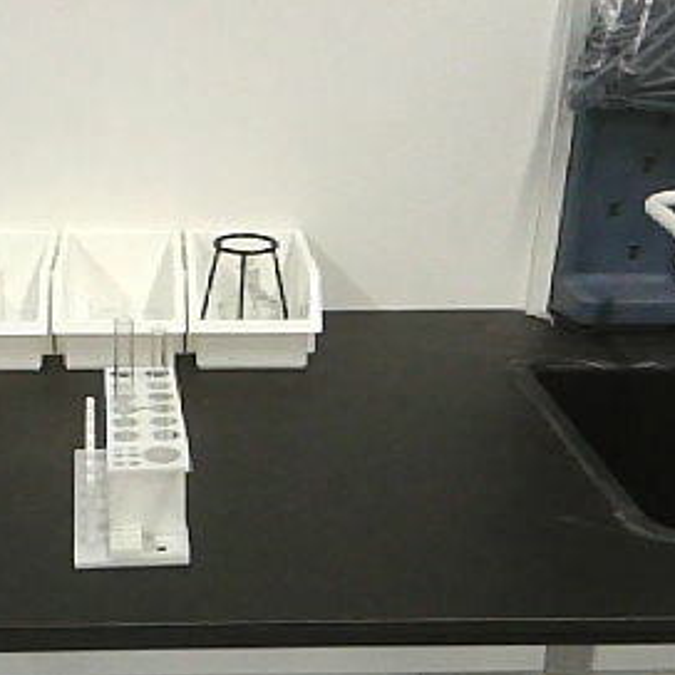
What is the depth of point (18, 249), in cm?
157.3
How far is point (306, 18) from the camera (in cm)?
147.5
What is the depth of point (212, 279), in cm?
157.0
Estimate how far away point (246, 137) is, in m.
1.53
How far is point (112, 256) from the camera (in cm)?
157.4
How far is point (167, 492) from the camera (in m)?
1.05
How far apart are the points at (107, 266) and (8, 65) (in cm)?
27.3
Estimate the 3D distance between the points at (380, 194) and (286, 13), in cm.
25.5
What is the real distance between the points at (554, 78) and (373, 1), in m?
0.25
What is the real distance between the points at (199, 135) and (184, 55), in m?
0.10
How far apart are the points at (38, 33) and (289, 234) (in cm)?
39.6
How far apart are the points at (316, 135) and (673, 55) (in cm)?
42.4
